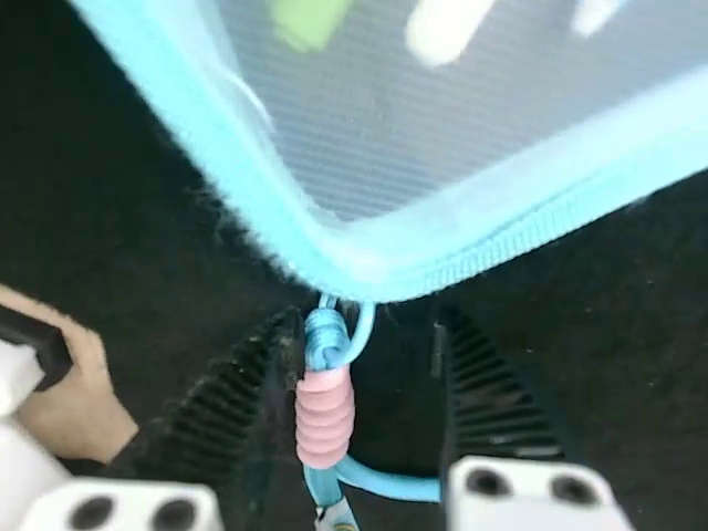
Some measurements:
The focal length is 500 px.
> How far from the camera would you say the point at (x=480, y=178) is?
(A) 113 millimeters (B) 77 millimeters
(A) 113 millimeters
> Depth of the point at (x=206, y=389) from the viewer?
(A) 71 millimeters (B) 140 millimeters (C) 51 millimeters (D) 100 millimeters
(D) 100 millimeters
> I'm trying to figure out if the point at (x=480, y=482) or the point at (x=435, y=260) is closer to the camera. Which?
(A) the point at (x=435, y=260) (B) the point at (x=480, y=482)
(B) the point at (x=480, y=482)
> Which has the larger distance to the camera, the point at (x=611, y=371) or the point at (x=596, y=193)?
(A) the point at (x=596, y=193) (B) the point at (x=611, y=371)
(B) the point at (x=611, y=371)
